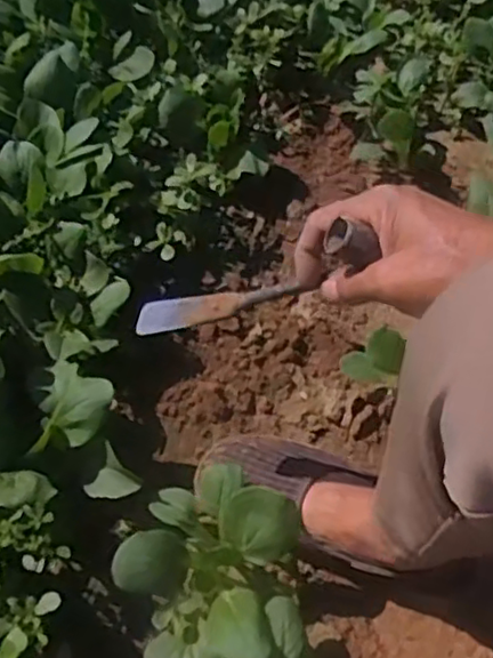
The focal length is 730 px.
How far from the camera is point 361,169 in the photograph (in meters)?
0.880

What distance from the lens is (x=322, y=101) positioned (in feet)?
3.025

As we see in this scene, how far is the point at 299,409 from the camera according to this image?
72.7 centimetres

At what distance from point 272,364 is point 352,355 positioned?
91mm

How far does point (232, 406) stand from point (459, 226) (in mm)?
406

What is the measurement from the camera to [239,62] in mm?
889

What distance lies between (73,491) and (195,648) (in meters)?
0.177

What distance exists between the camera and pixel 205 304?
50.9cm

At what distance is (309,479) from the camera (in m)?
0.629

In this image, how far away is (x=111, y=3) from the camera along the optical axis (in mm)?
847

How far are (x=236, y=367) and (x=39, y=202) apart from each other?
0.836 feet

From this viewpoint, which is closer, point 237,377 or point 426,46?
point 237,377

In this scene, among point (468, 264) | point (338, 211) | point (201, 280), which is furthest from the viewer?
point (201, 280)

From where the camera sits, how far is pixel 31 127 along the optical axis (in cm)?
77.1

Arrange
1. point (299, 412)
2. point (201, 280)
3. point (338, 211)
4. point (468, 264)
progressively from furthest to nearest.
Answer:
point (201, 280) → point (299, 412) → point (338, 211) → point (468, 264)

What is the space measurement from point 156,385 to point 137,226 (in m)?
0.167

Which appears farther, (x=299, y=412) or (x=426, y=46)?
(x=426, y=46)

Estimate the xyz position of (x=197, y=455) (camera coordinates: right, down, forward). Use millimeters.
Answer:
(-47, 121, 712)

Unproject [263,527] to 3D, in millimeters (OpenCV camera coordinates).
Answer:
(13, 150, 563)

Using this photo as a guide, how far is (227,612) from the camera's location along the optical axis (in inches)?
22.34

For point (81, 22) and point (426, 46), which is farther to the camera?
point (426, 46)

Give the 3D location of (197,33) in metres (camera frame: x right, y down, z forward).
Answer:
(-0.061, -0.368, 0.889)

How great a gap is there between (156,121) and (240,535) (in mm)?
468
